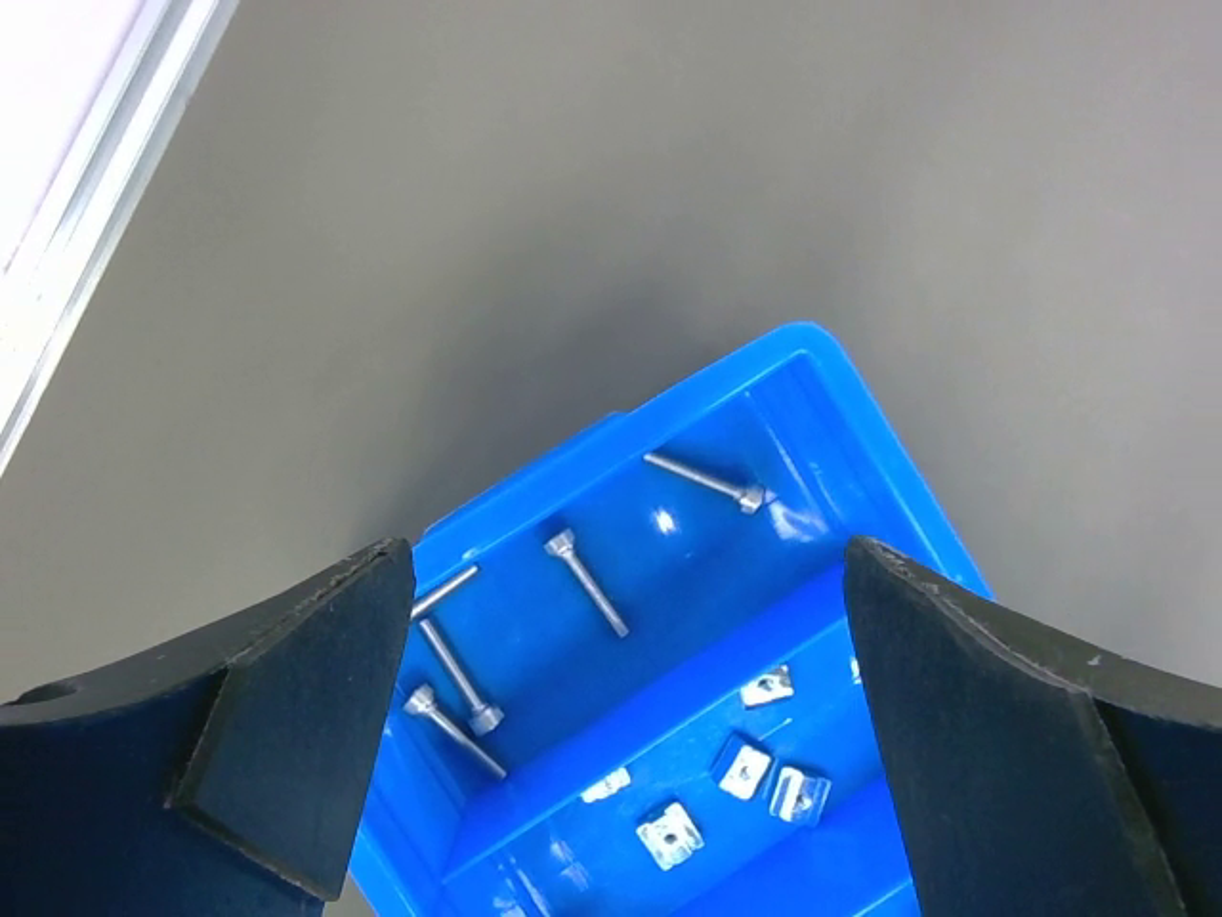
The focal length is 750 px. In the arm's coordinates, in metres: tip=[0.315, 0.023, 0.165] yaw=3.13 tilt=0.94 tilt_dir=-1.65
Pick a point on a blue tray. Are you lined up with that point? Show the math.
Blue tray: pixel (728, 593)
Where the gripper would land, going straight down: (597, 531)
Offset right in the picture ≈ 0.052 m
Offset up in the picture ≈ -0.024 m
Picture right, in the arm's axes = (cos(yaw), sin(yaw)) = (cos(3.13), sin(3.13)) = (-1.000, 0.012)
Picture up, in the arm's axes = (-sin(yaw), cos(yaw)) = (-0.012, -1.000)
Move = offset right × picture right + offset up × picture up = 0.052 × (-1.000, 0.012) + (-0.024) × (-0.012, -1.000) = (-0.052, 0.025) m
New position = tip + move = (0.315, 0.023) + (-0.052, 0.025) = (0.263, 0.048) m
Distance to move = √((-0.052)² + 0.025²) = 0.058 m
Lined up (within 0.02 m)? 0.058 ≥ 0.02, so no
